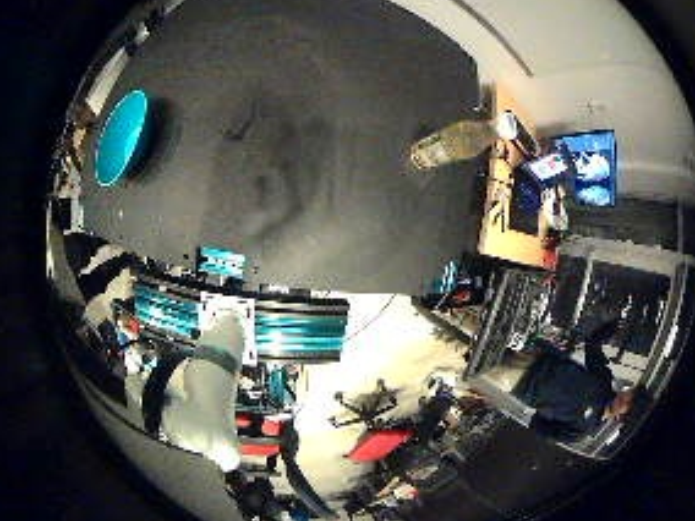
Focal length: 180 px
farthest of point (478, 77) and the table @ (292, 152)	point (478, 77)
